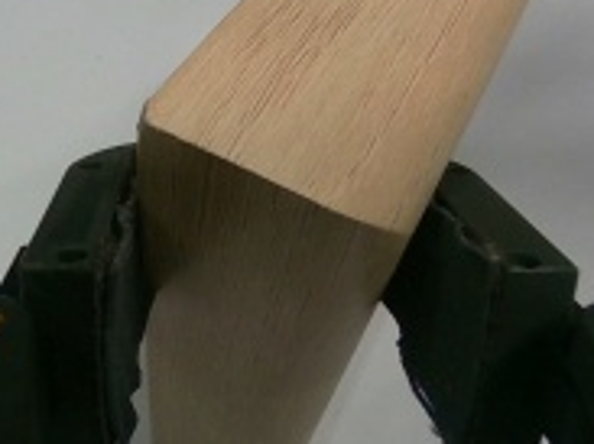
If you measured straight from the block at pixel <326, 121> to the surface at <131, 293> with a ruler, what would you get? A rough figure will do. 3 cm
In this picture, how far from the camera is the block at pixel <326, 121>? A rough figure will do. 8 cm
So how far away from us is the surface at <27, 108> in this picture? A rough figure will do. 23 cm
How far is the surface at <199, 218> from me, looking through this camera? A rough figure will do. 8 cm
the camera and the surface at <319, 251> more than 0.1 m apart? No
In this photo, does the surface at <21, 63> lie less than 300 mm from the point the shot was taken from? Yes
